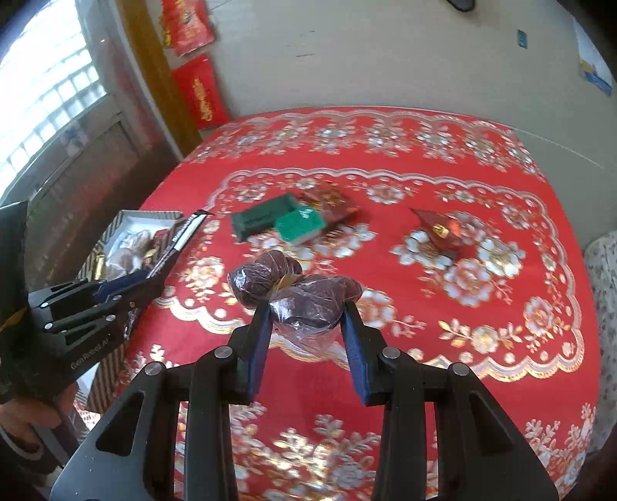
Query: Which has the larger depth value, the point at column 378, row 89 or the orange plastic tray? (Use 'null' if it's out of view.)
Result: null
